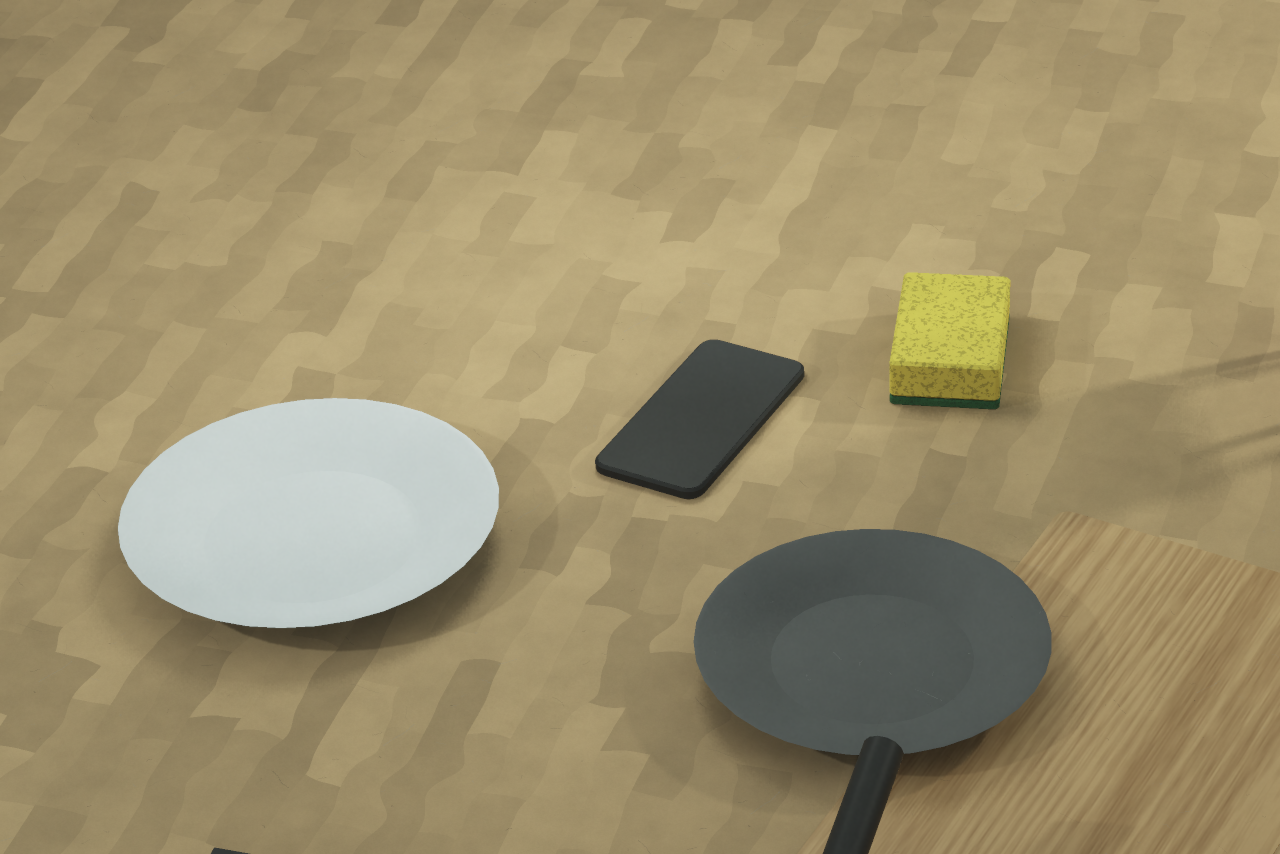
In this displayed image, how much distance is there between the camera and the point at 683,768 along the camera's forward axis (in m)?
1.773

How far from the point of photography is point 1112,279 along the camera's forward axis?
7.052 ft

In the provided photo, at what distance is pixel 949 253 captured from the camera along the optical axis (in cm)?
218.4

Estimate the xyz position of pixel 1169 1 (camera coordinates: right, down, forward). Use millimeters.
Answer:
(401, -323, 2458)

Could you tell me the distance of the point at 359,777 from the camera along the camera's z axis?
1779 millimetres

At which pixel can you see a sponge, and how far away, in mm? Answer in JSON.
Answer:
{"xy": [950, 341], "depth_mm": 2041}

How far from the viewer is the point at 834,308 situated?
213.6 centimetres

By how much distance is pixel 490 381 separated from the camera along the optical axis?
2.085m

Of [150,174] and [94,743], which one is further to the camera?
[150,174]

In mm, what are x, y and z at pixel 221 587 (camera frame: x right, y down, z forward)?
(-247, 95, 1913)

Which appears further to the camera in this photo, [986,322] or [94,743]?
[986,322]

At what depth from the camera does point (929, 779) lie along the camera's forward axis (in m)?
1.755

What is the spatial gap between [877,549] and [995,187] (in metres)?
0.439

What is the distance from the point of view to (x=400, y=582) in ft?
6.247

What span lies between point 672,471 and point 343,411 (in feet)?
0.700

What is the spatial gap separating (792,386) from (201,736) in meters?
0.464

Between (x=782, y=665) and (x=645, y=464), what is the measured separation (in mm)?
208
